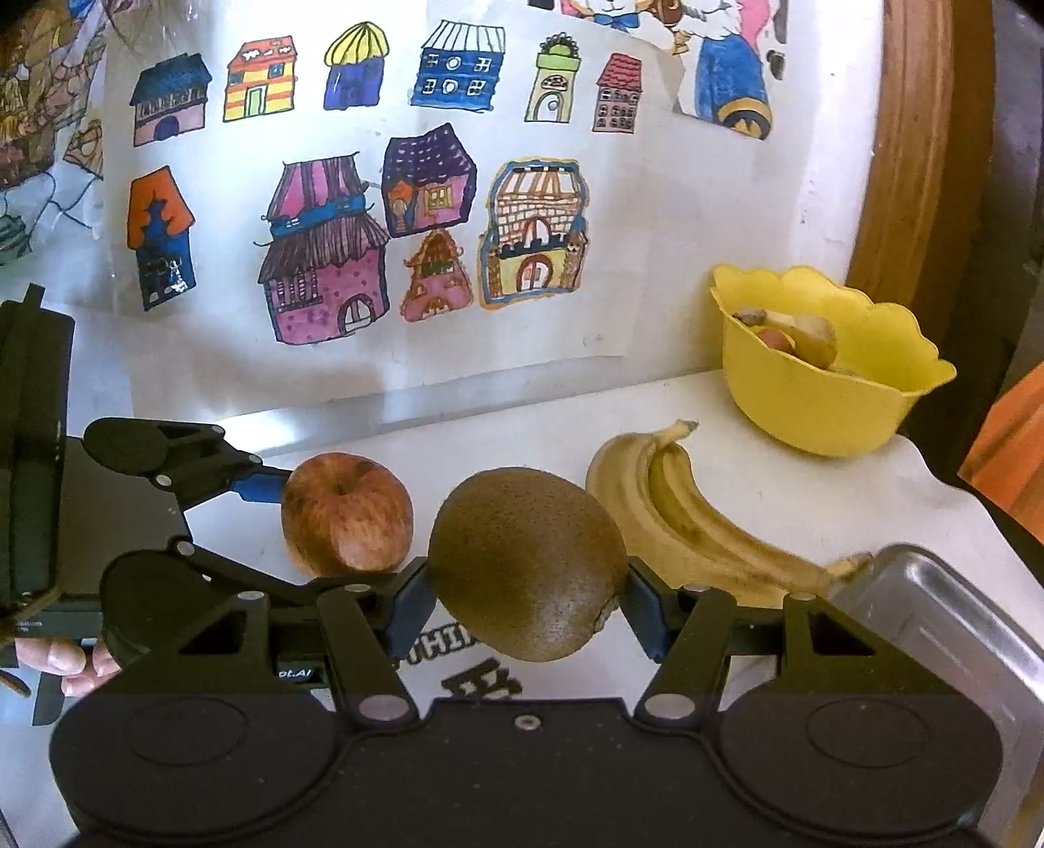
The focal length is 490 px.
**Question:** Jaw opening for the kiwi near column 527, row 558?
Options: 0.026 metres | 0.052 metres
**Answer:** 0.052 metres

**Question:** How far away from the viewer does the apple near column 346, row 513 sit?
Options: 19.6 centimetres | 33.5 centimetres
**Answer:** 19.6 centimetres

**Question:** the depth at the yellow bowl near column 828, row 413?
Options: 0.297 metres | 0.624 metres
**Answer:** 0.297 metres

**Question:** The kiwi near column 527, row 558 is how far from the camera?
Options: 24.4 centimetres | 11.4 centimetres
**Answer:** 11.4 centimetres

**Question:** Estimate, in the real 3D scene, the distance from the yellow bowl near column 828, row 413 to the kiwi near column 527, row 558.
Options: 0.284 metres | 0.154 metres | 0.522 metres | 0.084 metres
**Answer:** 0.284 metres

